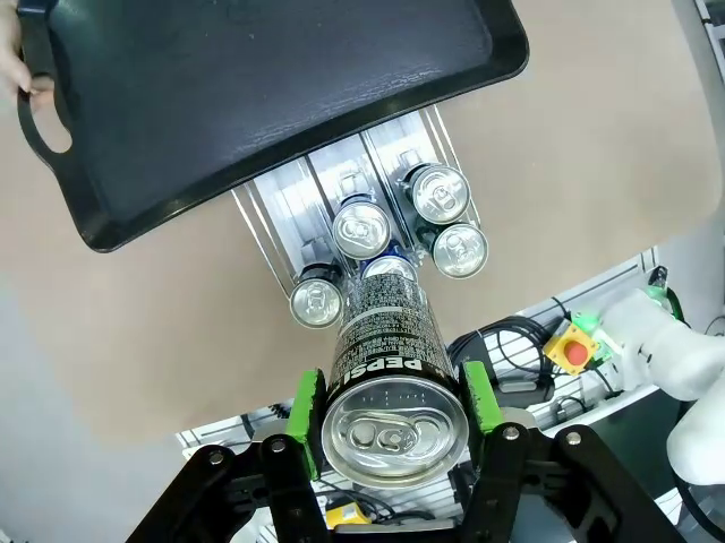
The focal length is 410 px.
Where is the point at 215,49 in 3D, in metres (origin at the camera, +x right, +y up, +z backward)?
(-0.182, 0.286, -0.402)

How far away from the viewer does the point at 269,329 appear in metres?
0.540

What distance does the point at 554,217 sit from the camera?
1.645 ft

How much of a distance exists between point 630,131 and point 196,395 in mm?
745

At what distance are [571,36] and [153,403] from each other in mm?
817

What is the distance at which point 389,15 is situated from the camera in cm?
40.4

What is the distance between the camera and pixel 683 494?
51.9 cm

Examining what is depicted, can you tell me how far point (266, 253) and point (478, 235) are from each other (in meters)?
0.272

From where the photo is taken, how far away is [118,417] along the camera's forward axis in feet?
1.913

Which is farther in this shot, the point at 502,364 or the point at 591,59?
the point at 502,364

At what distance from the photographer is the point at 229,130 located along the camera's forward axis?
43.9cm

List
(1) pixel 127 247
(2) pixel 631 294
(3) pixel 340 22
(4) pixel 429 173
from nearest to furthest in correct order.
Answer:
(4) pixel 429 173 < (3) pixel 340 22 < (1) pixel 127 247 < (2) pixel 631 294

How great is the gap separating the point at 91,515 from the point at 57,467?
0.133 m

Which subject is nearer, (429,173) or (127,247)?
(429,173)

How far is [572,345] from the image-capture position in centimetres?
62.2

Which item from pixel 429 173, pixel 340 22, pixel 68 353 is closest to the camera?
pixel 429 173

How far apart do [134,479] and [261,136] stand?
621 mm

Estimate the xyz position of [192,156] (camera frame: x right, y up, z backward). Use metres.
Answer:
(-0.216, 0.162, -0.447)

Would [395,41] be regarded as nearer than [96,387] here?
Yes

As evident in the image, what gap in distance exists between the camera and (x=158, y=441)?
598 millimetres

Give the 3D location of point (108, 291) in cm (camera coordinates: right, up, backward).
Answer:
(-38.2, -0.1, -51.5)

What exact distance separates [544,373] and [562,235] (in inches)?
12.84

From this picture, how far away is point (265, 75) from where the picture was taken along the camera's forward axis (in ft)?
1.378
